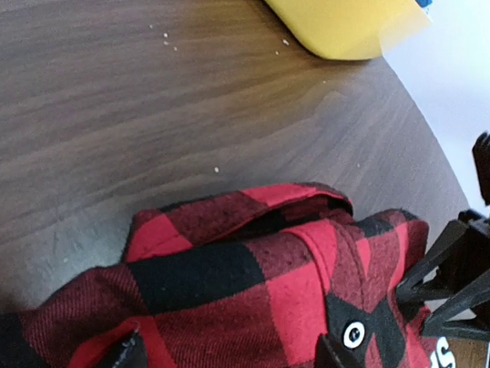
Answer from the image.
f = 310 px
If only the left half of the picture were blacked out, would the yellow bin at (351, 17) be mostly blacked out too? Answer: No.
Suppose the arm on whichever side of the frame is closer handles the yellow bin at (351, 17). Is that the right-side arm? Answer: Yes.
